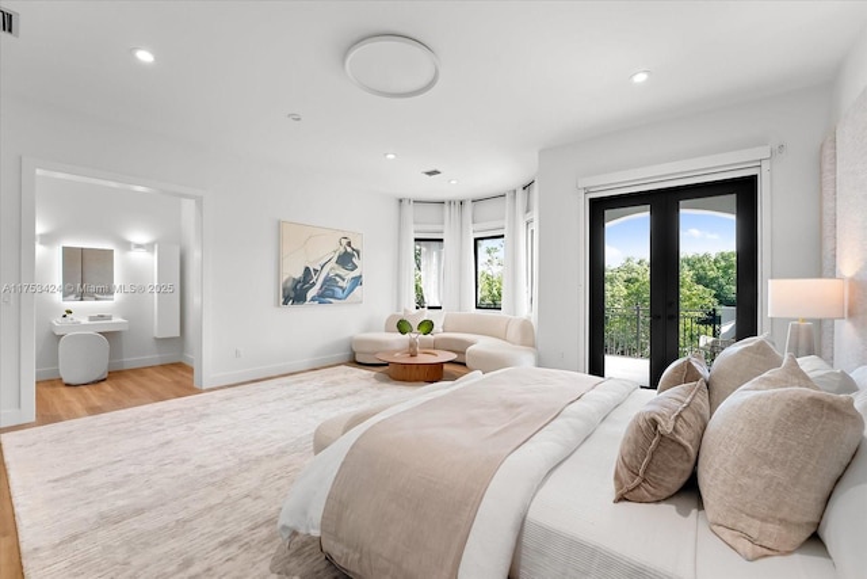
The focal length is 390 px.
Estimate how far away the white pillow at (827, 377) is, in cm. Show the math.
Edges: (797, 358), (855, 392)
True span ≈ 26.9 cm
Span in the image = √((855 − 797)² + (392 − 358)²) = 67 px
Distance = focal length × true span ÷ span in the image = 390 × 26.9 ÷ 67 = 156.6 cm
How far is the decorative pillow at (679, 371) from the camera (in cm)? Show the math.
Edges: (658, 382), (709, 372)
True span ≈ 22.5 cm
Span in the image = √((709 − 658)² + (382 − 372)²) = 52 px
Distance = focal length × true span ÷ span in the image = 390 × 22.5 ÷ 52 = 168.8 cm
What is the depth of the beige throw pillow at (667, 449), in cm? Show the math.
Edges: (678, 385), (643, 503)
True span ≈ 37.3 cm
Span in the image = √((678 − 643)² + (503 − 385)²) = 123 px
Distance = focal length × true span ÷ span in the image = 390 × 37.3 ÷ 123 = 118.3 cm
